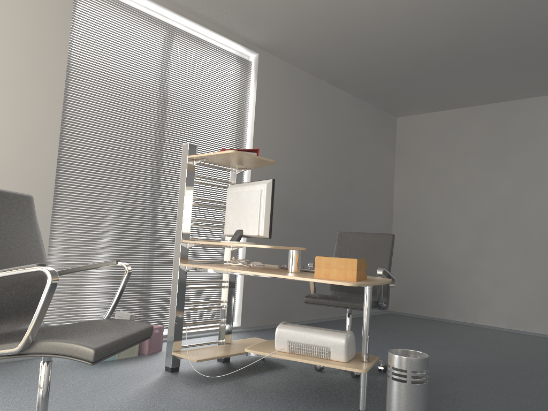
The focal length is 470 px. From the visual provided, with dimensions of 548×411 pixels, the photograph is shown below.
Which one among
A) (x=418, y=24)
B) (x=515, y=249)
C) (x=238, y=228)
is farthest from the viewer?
(x=515, y=249)

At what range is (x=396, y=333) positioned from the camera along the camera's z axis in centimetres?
533

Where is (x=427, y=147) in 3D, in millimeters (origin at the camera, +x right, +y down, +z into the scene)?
(2264, -847, 6984)

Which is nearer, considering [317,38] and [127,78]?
[127,78]

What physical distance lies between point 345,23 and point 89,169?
2.64 meters

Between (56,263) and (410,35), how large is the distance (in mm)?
3736

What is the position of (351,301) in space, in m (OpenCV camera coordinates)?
(0.54, 0.67, 3.33)

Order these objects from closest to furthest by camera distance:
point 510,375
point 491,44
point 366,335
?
point 366,335
point 510,375
point 491,44

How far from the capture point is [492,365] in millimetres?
3993

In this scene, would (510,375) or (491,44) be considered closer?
(510,375)

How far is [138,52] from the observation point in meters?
4.08

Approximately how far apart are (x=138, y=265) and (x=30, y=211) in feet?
6.82

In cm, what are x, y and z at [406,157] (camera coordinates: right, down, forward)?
(201, -73, 720)

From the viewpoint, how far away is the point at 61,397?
2568 mm

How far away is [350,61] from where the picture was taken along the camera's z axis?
5.31 m

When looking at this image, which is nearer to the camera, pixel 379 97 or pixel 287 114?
pixel 287 114

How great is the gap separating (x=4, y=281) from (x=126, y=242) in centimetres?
223

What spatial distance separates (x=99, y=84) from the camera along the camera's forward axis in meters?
3.81

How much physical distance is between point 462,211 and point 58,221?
5.17 m

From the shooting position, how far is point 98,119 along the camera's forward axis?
380 centimetres

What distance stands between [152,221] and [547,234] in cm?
472

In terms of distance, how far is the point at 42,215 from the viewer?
11.2 ft

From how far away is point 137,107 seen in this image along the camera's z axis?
406 cm
